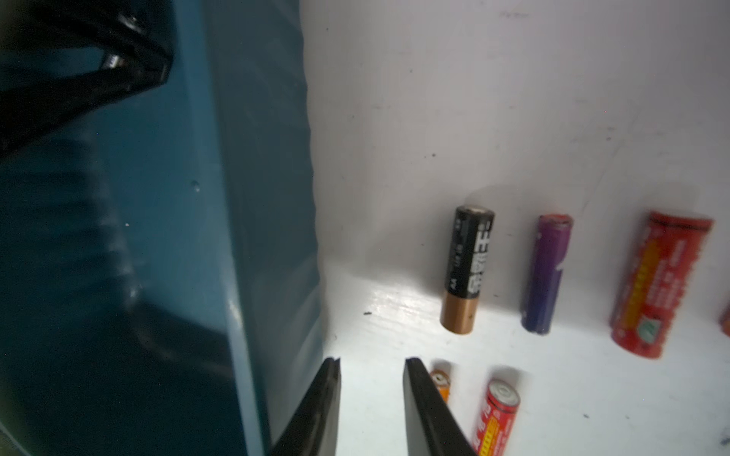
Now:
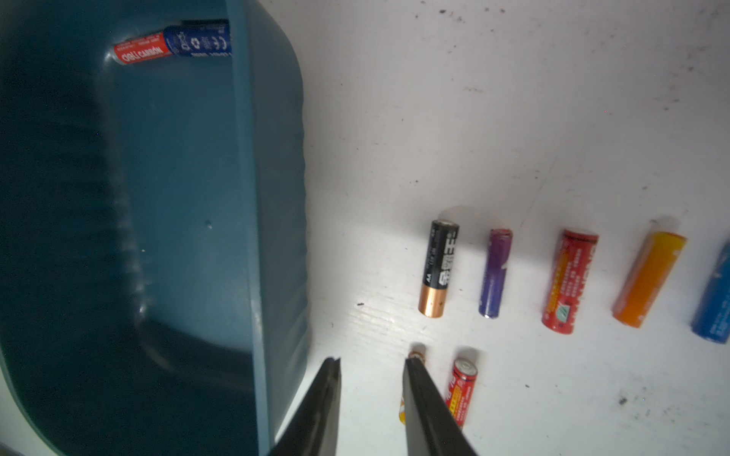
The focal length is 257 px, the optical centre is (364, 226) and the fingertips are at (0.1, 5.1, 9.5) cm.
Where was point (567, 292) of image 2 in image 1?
[658, 302]
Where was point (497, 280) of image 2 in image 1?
[549, 285]
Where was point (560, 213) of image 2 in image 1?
[645, 189]
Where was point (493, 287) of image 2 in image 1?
[543, 295]
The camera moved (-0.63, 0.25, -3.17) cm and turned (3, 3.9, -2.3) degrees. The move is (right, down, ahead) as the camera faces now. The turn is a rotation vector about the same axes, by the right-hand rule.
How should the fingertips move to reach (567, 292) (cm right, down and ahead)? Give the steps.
In image 1: (658, 302)
Lens distortion: small
Corrected for the turn = (658, 302) rotated by (-3, -3.9, 2.3) degrees = (622, 322)
Parallax in x = 622 - 567 = 55 px
Pixels from centre = 622 - 364 = 258 px
Depth = (focal length * move right - pixels from centre * move ahead) / parallax = (257 * (-0.63) - 258 * (-3.17)) / 55 = (-161.91 - (-817.86)) / 55 = 655.95 / 55 = 11.9 cm
Right of the camera ~ 9.4 cm
Down from the camera ~ 2.8 cm
Offset = (right, down, depth) - fingertips = (9.4, 2.8, 11.9) - (0.1, 5.1, 9.5) = (9.3, -2.3, 2.4) cm
Between the fingers? no
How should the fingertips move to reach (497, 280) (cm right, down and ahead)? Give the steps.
In image 1: (549, 285)
Lens distortion: small
Corrected for the turn = (549, 285) rotated by (-3, -3.9, 2.3) degrees = (523, 303)
Parallax in x = 523 - 497 = 26 px
Pixels from centre = 523 - 364 = 159 px
Depth = (focal length * move right - pixels from centre * move ahead) / parallax = (257 * (-0.63) - 159 * (-3.17)) / 26 = (-161.91 - (-504.03)) / 26 = 342.12 / 26 = 13.2 cm
Right of the camera ~ 6.8 cm
Down from the camera ~ 2.6 cm
Offset = (right, down, depth) - fingertips = (6.8, 2.6, 13.2) - (0.1, 5.1, 9.5) = (6.7, -2.5, 3.7) cm
Between the fingers? no
